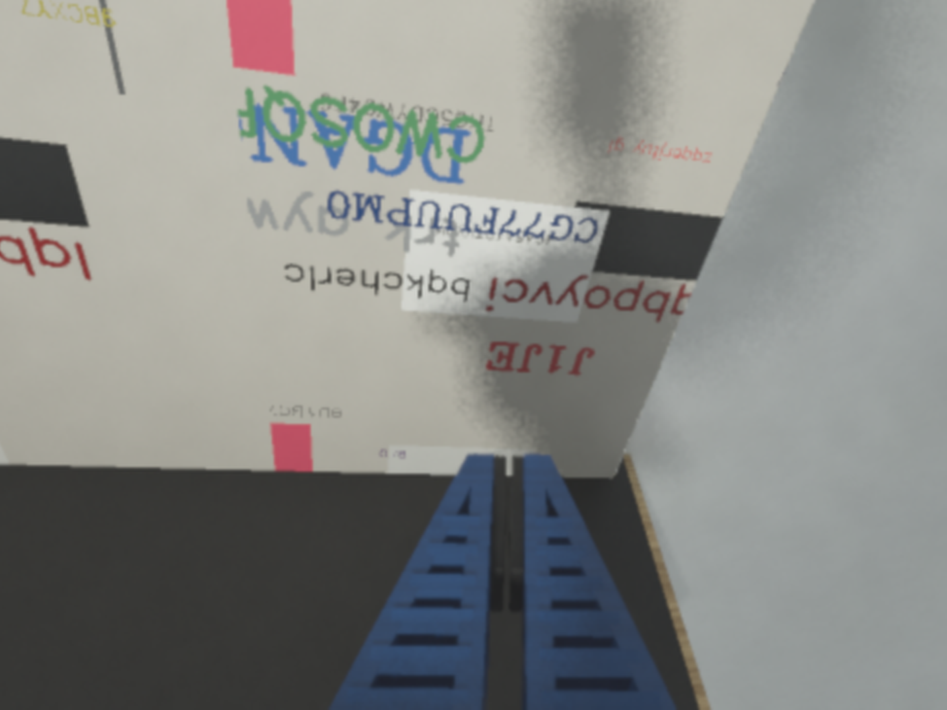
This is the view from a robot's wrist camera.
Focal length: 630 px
Query: Do you know how far the fingertips are from point column 46, row 569? Tell me briefly.
Result: roughly 32.5 centimetres
Query: Operator question: is point column 390, row 254 on the right of the gripper? Yes or no?
Result: No
Query: Given the gripper's current pointing direction, how far ahead of the fingertips is point column 326, row 289? Tell me briefly.
Result: About 17.8 centimetres along the axis.
Query: How much lateral travel brings the tool tip in line with point column 326, row 289? Tell me briefly.
Result: 9.1 centimetres left, approximately.
Query: Compute the distance along the gripper's forward axis from the finger tips to point column 390, row 254. Answer in a sentence.
Result: I'd say 18.3 centimetres.
